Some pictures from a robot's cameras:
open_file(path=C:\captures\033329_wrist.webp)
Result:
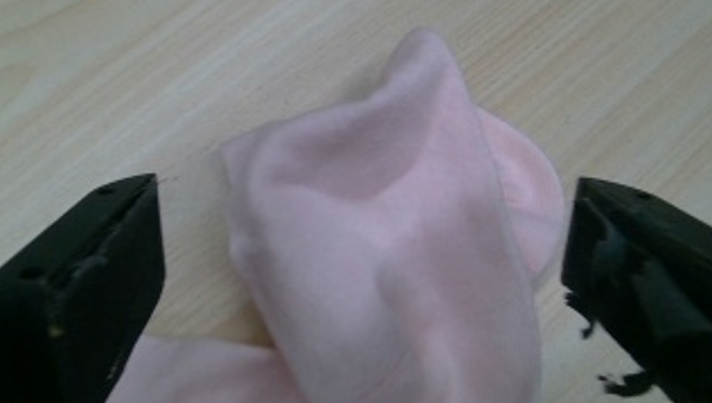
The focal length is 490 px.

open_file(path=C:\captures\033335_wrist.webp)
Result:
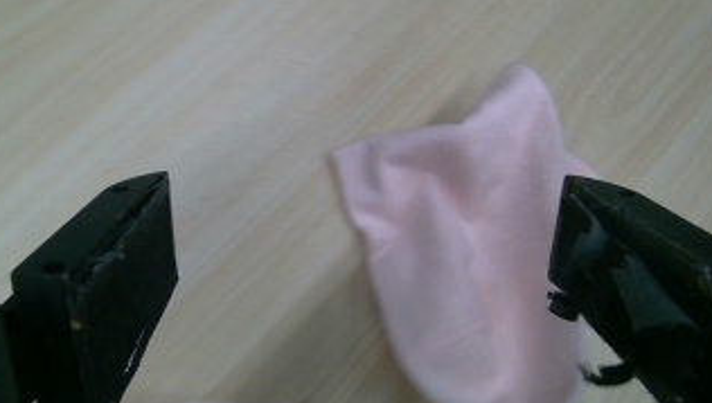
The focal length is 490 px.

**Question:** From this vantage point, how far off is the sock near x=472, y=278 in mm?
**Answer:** Approximately 175 millimeters

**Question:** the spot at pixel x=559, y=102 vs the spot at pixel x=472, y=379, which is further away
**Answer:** The spot at pixel x=559, y=102

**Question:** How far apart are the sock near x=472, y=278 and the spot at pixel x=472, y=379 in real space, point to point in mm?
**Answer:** Approximately 33 millimeters

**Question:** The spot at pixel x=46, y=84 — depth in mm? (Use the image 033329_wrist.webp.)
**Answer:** Approximately 151 millimeters

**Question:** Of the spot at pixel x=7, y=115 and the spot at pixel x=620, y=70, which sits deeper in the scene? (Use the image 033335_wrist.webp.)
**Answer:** The spot at pixel x=620, y=70

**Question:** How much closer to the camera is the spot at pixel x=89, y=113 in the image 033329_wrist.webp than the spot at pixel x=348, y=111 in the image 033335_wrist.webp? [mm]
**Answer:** 41 millimeters

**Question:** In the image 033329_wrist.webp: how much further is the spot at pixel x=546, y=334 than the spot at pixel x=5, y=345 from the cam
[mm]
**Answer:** Approximately 89 millimeters

